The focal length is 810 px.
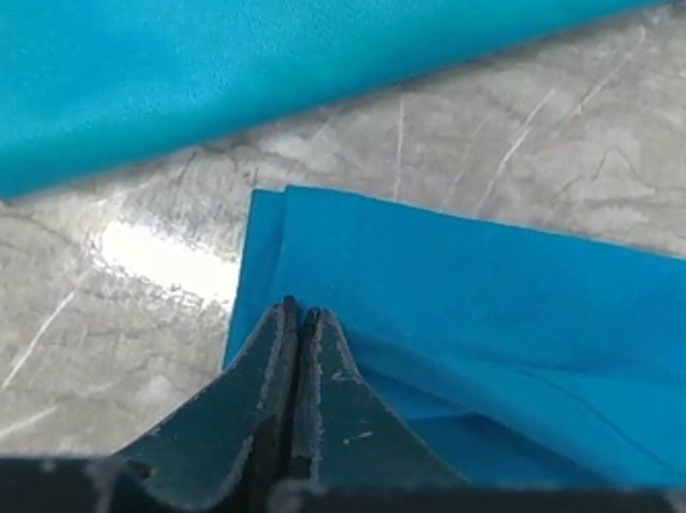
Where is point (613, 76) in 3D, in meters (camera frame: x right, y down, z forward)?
(0.082, -0.055, 0.243)

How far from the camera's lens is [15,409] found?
213 mm

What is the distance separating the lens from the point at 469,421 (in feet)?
0.73

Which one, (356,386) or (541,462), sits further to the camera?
(541,462)

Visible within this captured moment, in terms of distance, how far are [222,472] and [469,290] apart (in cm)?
15.7

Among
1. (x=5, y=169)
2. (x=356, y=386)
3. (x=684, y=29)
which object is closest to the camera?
(x=356, y=386)

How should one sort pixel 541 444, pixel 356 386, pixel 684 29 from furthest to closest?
1. pixel 684 29
2. pixel 541 444
3. pixel 356 386

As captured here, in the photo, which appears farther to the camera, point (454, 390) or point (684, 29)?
point (684, 29)

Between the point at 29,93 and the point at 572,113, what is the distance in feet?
0.50

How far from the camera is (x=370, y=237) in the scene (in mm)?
226

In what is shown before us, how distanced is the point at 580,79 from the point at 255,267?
113 millimetres

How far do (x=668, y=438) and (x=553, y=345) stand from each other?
0.04 m

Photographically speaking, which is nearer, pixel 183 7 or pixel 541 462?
pixel 183 7

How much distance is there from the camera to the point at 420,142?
23.4 centimetres

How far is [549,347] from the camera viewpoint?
0.22 metres

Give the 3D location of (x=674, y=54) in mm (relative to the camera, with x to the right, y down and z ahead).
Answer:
(102, -62, 246)

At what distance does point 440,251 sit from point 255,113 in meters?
0.06

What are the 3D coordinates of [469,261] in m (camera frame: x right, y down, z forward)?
(0.036, 0.001, 0.227)

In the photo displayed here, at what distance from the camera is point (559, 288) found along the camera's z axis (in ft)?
0.74

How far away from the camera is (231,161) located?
0.23 m

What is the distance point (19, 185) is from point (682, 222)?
0.617ft

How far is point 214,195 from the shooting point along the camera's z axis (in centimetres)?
22.5

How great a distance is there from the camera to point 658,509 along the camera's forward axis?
33mm
